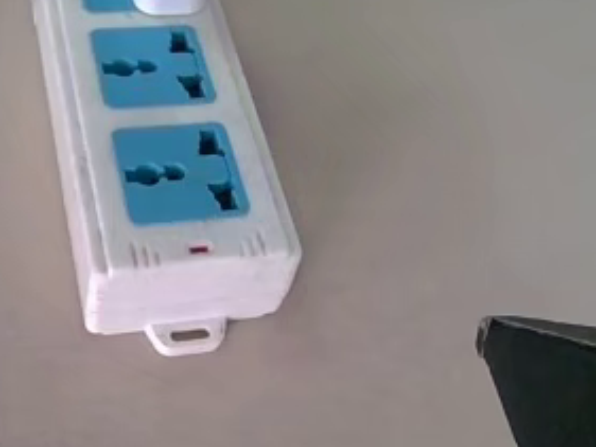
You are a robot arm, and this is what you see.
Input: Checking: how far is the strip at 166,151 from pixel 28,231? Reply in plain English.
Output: approx 4.9 cm
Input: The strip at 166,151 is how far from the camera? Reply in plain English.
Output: Close to 23.3 cm.
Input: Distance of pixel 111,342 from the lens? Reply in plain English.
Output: About 22.9 cm.
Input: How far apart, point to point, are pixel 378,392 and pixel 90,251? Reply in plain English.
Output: 8.9 cm or so.
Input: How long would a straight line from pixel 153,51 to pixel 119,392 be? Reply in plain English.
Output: My estimate is 10.4 cm.
